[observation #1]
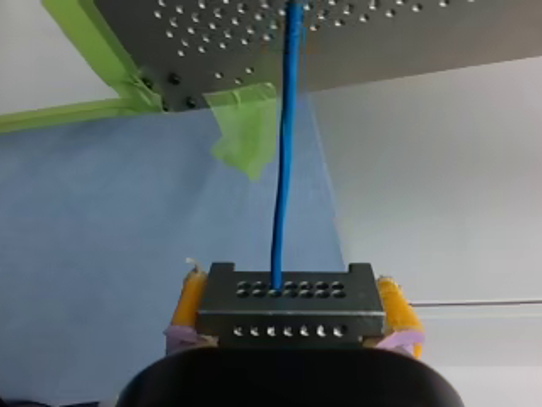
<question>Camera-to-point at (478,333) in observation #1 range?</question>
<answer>78.7 cm</answer>
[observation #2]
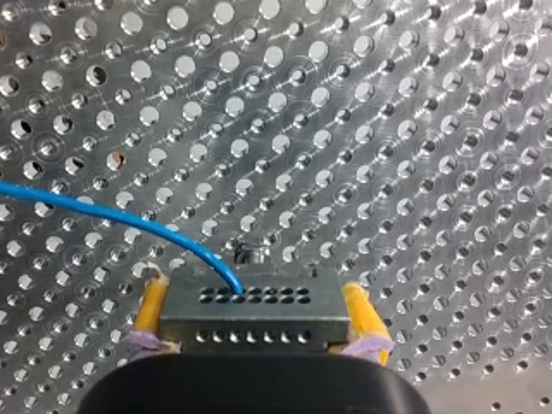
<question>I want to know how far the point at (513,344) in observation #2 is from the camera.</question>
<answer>30.7 cm</answer>
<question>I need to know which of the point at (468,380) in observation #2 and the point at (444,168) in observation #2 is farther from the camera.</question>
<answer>The point at (468,380) in observation #2</answer>
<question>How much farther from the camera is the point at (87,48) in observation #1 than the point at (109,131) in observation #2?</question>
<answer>21.8 cm</answer>
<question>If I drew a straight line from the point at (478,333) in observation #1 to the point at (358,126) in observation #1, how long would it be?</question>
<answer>39.3 cm</answer>
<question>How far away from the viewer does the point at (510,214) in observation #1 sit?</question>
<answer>71.3 cm</answer>
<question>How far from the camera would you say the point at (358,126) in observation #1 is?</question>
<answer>65.2 cm</answer>
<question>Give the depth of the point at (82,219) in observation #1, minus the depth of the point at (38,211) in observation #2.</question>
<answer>46.9 cm</answer>
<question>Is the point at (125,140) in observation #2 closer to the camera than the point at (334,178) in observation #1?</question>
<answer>Yes</answer>
